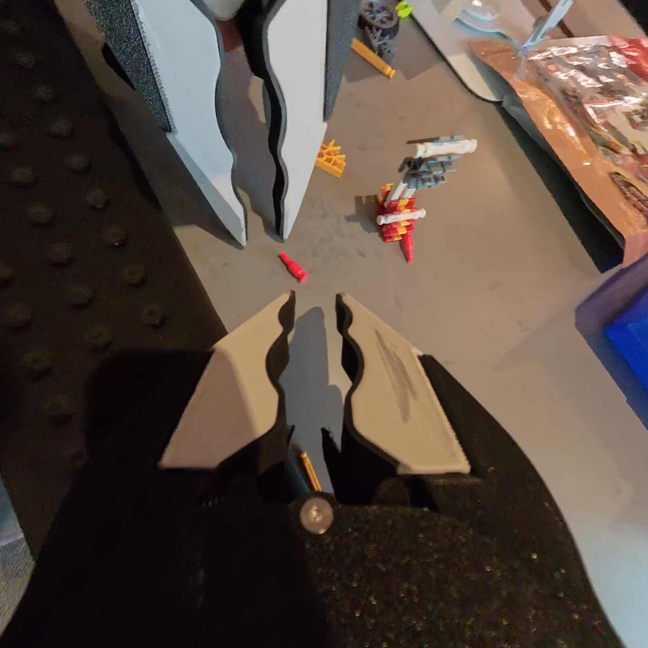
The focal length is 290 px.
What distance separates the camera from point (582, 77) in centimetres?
33.2

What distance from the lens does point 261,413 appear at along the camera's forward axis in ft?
0.242

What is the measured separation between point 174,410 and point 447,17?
0.310 metres

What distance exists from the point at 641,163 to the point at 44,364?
1.669 feet

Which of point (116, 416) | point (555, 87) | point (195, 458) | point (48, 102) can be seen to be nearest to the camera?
point (195, 458)

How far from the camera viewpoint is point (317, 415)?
163mm

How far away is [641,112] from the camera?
333mm

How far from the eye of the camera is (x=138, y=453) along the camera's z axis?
0.211 ft

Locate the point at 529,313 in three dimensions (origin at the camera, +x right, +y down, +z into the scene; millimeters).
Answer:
(154, -8, 223)

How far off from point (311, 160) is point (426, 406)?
0.131 m

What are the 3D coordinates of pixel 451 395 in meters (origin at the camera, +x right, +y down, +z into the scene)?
(0.035, 0.020, 0.081)

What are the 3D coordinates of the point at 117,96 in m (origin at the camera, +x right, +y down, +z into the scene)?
(-0.129, -0.142, 0.183)

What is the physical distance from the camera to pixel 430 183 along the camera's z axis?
15.6cm

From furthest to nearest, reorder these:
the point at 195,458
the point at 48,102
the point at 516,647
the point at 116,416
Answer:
the point at 48,102 → the point at 116,416 → the point at 195,458 → the point at 516,647

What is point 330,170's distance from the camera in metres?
0.208

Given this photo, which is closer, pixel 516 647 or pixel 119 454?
pixel 516 647

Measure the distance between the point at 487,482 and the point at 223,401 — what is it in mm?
63

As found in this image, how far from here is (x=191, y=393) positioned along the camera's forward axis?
0.079 metres

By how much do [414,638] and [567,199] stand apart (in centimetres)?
35.1

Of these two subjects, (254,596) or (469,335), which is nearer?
(254,596)

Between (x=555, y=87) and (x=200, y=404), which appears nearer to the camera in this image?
(x=200, y=404)

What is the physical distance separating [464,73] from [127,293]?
34.5 cm

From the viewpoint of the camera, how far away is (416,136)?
245 millimetres
